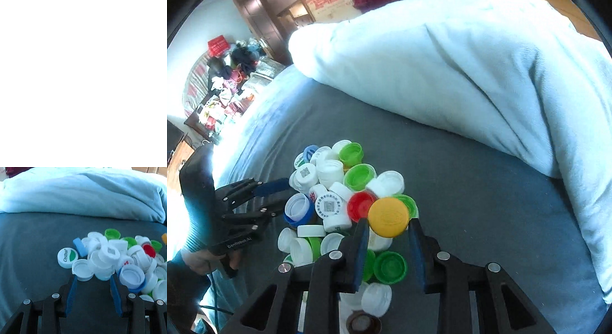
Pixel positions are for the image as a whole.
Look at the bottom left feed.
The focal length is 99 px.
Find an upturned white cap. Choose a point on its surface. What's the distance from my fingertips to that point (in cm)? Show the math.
Where the fingertips would meet: pixel (92, 277), depth ≈ 13.1 cm
Upturned white cap: pixel (82, 269), depth ≈ 12.9 cm
Ahead = object depth - fingertip depth = 12.9 - 13.1 = -0.2 cm
Right of the fingertips ≈ -1.3 cm
Down from the fingertips ≈ -1.1 cm
Total distance = √(ahead² + right² + down²) = √((-0.2)² + (-1.3)² + (-1.1)²) = 1.7 cm
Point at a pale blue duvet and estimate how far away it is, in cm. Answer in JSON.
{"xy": [76, 191], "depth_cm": 23.1}
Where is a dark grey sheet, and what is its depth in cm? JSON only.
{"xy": [28, 243], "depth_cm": 15.7}
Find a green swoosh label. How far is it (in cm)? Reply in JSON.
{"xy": [72, 256], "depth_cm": 14.3}
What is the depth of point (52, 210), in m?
0.22
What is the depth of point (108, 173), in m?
0.28
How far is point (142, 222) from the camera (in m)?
0.25
